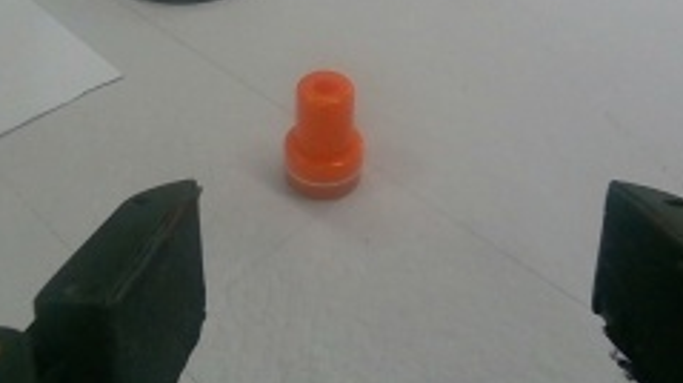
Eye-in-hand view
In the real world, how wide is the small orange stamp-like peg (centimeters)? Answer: Looks like 2.3 centimetres.
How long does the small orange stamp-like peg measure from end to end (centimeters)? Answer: My estimate is 4.0 centimetres.
